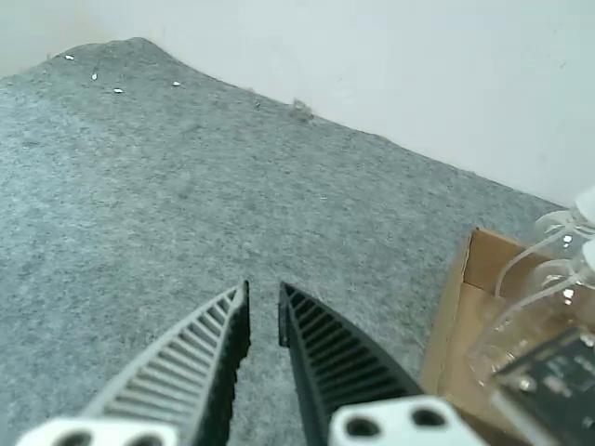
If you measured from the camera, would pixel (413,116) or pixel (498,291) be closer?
Pixel (498,291).
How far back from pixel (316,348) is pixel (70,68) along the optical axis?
14.9 inches.
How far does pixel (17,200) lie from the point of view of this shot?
12.8 inches.
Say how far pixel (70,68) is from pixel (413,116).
15.8 inches.
